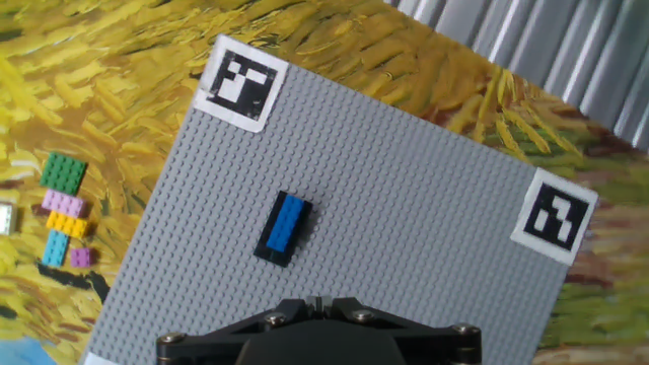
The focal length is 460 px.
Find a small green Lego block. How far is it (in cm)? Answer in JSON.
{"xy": [64, 171], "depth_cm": 40.5}
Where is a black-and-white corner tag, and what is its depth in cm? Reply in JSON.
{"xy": [560, 203], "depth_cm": 43.2}
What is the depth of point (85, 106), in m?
0.41
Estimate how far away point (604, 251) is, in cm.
43.6
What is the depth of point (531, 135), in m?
0.43
